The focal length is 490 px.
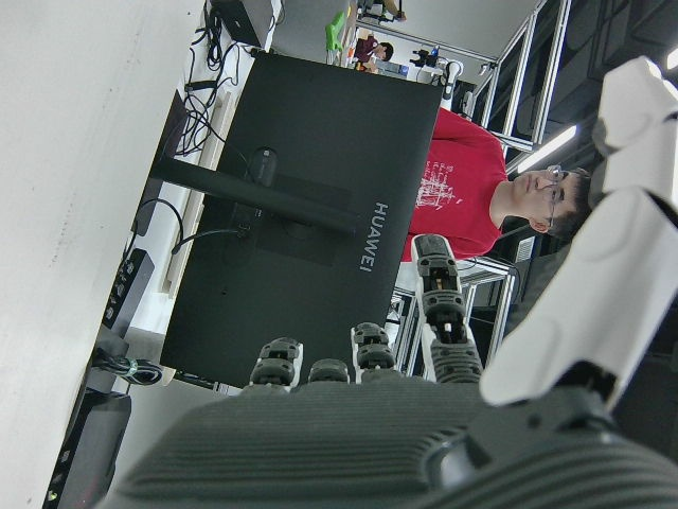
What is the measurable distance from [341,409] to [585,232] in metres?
0.07

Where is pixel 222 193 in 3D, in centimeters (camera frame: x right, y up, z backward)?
(-16.0, 8.8, -67.1)

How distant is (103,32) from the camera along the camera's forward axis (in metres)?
0.42

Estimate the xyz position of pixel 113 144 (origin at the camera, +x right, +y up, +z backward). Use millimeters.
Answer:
(-223, 111, -482)

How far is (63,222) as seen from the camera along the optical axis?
0.43 metres

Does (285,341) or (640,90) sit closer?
(640,90)

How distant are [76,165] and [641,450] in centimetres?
46.3

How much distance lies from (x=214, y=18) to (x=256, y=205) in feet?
1.28

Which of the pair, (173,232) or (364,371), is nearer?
(364,371)

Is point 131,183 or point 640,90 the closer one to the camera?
point 640,90

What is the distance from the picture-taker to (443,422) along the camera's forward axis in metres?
0.10

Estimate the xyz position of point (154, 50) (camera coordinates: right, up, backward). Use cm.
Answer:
(-19.5, 21.7, -51.4)

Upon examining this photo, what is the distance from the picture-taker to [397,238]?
74.3cm

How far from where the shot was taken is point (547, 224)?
1.38 meters

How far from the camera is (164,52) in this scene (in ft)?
1.77

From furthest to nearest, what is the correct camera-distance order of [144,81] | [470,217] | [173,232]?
[470,217] > [173,232] > [144,81]

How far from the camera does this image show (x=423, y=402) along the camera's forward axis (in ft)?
0.36

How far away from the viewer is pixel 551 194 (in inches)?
53.11

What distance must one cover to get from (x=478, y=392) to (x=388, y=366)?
0.495 ft

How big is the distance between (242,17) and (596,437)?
2.964 ft

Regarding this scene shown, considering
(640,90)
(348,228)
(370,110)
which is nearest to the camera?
(640,90)

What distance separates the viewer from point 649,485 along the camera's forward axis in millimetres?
77

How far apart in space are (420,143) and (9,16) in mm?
571
